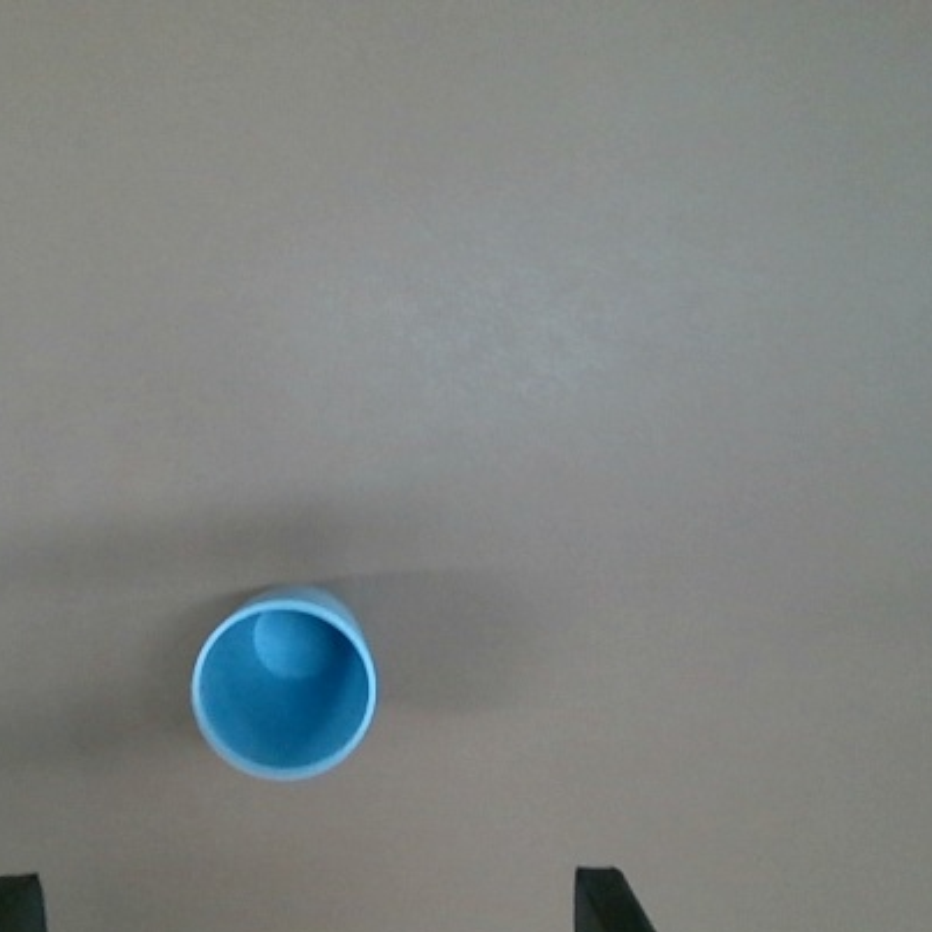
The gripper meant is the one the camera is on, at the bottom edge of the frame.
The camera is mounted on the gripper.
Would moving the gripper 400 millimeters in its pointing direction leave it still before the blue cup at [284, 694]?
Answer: no
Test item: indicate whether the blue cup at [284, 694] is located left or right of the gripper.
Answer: left
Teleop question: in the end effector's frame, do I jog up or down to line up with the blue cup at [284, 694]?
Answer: down
